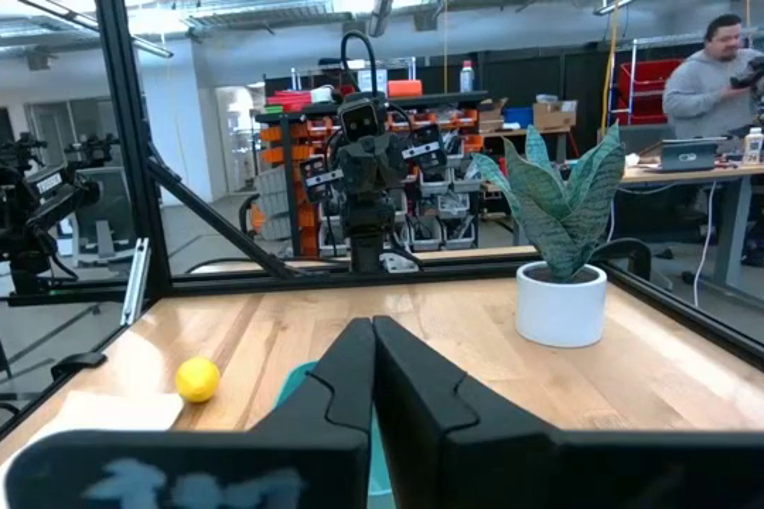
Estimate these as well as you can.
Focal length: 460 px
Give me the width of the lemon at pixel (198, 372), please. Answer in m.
0.041 meters.
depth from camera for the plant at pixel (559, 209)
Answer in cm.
47.3 centimeters.
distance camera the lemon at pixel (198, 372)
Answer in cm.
45.4 centimeters.
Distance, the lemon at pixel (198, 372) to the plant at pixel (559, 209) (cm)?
40.3 centimeters.
